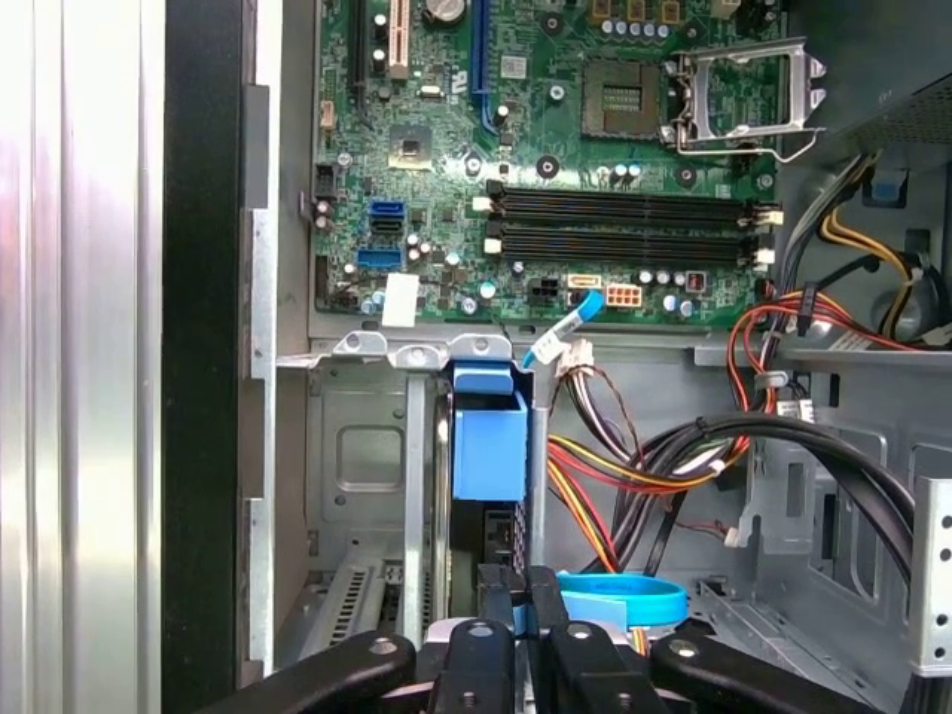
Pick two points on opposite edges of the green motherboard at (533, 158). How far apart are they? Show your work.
Actual size ~ 24.2 cm
Edges: (316, 154), (773, 164)
Apparent size = sqrt((773 - 316)**2 + (164 - 154)**2) = 457 px
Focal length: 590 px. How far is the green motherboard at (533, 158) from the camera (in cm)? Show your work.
Distance from the camera = focal length * actual size / apparent size = 590 * 24.2 / 457 = 31.2 cm
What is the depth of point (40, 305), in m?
0.314
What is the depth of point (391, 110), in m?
0.302
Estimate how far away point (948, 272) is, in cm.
33.1
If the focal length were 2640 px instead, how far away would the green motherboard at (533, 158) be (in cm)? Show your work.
Distance from the camera = focal length * actual size / apparent size = 2640 * 24.2 / 457 = 139.8 cm
